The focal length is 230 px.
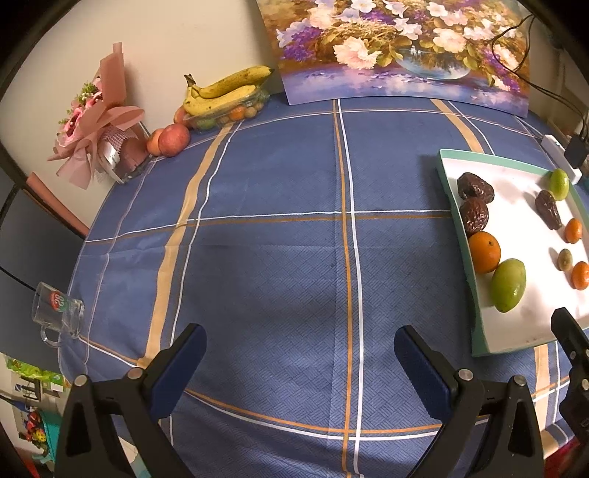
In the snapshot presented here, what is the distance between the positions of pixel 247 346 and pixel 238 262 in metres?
0.090

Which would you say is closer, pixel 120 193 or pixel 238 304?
pixel 238 304

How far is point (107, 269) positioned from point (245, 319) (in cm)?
31.8

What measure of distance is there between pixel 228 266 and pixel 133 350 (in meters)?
0.180

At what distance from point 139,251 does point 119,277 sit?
0.196ft

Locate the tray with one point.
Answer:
[455,191]

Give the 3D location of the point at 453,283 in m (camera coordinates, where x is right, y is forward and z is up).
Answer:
(0.145, 0.173, -0.024)

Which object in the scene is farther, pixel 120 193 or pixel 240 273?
pixel 120 193

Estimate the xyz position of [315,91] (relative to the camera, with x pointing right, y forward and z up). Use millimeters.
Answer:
(35, 352, 325)

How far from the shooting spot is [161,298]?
0.244 m

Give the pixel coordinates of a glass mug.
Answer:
(57, 314)

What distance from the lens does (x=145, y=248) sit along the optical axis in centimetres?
29.4

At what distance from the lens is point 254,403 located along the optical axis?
16.9 cm

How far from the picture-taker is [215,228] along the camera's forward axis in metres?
0.270

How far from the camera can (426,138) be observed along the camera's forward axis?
25.5 cm

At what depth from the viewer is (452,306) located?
16.5 cm

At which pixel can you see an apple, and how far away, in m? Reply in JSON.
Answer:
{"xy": [174, 140], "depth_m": 0.380}

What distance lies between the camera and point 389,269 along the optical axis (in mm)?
196

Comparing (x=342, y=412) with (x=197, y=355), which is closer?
(x=197, y=355)

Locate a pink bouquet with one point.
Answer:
(98, 132)

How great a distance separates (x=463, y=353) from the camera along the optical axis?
144mm
